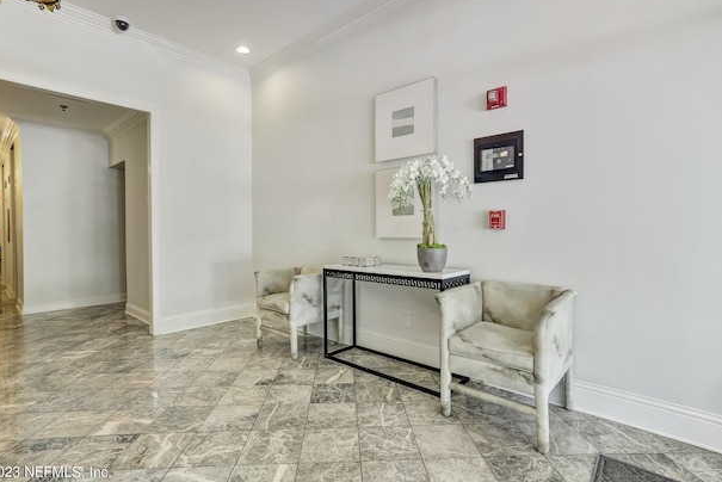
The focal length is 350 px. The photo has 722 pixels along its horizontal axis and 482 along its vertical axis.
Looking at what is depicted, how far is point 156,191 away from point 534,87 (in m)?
3.80

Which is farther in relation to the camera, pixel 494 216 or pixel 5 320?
pixel 5 320

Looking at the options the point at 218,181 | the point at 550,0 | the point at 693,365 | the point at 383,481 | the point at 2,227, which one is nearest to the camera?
the point at 383,481

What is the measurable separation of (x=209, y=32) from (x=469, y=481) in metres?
4.42

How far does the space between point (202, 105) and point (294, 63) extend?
1.24 m

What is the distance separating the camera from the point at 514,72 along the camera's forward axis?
8.04 feet

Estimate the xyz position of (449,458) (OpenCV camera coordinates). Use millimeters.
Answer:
(443, 1095, 1761)

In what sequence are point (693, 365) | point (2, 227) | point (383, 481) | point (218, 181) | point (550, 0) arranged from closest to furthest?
point (383, 481)
point (693, 365)
point (550, 0)
point (218, 181)
point (2, 227)

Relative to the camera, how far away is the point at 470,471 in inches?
65.5

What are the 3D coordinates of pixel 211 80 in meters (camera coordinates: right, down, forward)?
(-1.85, -2.00, 4.31)

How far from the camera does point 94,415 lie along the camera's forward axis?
2.17m

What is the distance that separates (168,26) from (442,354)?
4.06 metres

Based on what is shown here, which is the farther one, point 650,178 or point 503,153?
point 503,153

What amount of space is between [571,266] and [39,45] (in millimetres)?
4731

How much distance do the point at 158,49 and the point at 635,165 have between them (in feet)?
15.0

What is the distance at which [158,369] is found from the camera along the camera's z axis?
2919 millimetres

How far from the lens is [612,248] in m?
2.10

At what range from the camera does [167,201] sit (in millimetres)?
3968

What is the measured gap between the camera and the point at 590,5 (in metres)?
2.15

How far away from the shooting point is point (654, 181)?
6.45 ft

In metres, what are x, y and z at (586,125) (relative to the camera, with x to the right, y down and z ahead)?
(1.40, -0.71, 2.17)

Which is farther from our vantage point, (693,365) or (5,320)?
(5,320)

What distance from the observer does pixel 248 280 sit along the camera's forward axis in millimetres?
4706
